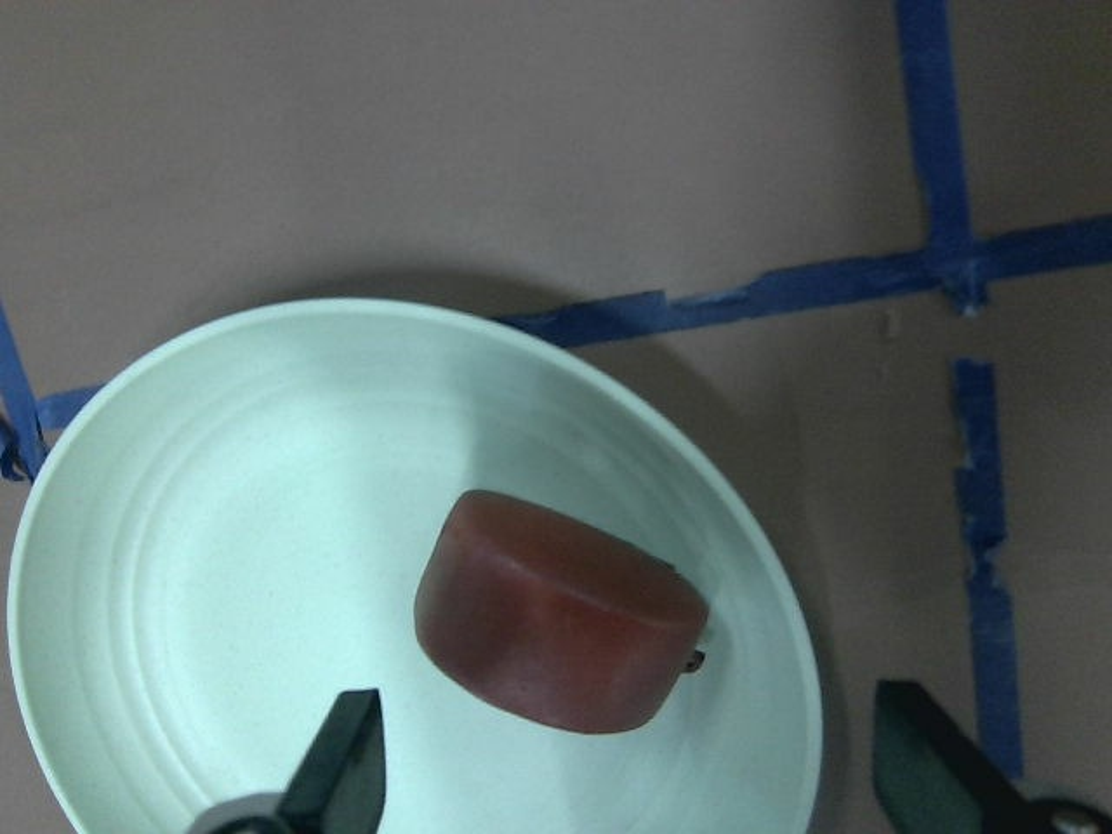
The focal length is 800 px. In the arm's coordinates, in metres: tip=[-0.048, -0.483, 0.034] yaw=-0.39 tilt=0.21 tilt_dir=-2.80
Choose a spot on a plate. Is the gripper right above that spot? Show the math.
Plate: pixel (233, 516)
Going straight down, the gripper lands at: (626, 681)
Offset right in the image: about -0.107 m
Offset up in the image: about 0.019 m
Image right, in the arm's axes = (cos(yaw), sin(yaw)) = (cos(-0.39), sin(-0.39)) = (0.925, -0.380)
Image up, in the arm's axes = (-sin(yaw), cos(yaw)) = (0.380, 0.925)
Move = offset right * image right + offset up * image up = -0.107 * (0.925, -0.380) + 0.019 * (0.380, 0.925) = (-0.092, 0.058) m
Target = tip + move = (-0.048, -0.483) + (-0.092, 0.058) = (-0.140, -0.425) m
Length of the move = sqrt((-0.092)^2 + 0.058^2) = 0.109 m
Lined up (within 0.02 m)? 0.109 >= 0.02, so no
